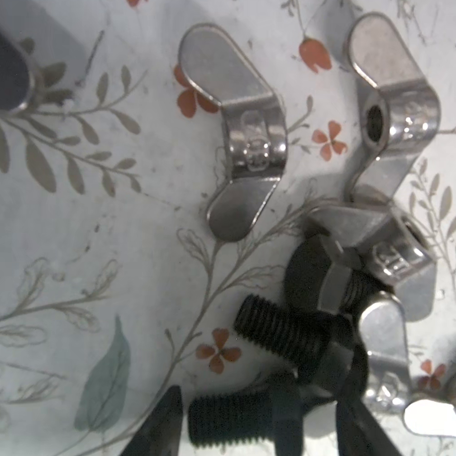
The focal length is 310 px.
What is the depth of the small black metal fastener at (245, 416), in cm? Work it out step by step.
Actual size ≈ 3.4 cm
Edge pixels: (187, 417), (302, 416)
Apparent size = √((302 − 187)² + (417 − 416)²) = 115 px
Depth = focal length × actual size ÷ apparent size = 310 × 3.4 ÷ 115 = 9.2 cm
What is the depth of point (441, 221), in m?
0.114
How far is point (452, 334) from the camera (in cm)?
11.9
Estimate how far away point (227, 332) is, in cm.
10.2
